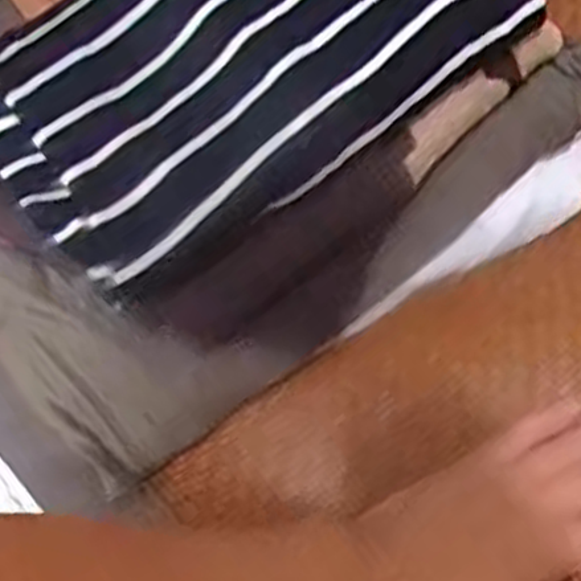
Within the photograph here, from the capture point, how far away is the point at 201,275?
0.446 metres

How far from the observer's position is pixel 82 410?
46.7 cm

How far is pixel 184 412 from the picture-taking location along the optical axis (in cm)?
47.4

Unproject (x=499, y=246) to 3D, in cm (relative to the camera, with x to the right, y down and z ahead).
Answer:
(10.9, -2.3, 50.5)

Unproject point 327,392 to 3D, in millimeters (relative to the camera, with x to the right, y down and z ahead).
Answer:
(19, 50, 484)

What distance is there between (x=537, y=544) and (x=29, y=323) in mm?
253

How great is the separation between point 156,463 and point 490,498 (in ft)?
0.523

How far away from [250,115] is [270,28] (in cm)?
4.6

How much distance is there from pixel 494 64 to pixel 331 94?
8.7 cm

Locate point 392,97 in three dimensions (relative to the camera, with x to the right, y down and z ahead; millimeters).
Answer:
(46, -87, 440)

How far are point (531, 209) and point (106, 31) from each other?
224 millimetres

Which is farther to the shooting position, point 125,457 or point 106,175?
point 125,457

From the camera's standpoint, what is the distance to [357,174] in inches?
17.72

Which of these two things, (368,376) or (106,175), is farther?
(368,376)

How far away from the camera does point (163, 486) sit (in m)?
0.474

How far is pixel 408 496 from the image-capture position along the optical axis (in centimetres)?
44.4

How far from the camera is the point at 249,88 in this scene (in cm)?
43.6

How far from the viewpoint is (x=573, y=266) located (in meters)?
0.513

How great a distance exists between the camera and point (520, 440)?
448 mm

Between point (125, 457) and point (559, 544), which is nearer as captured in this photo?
point (559, 544)

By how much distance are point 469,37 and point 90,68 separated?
6.72 inches
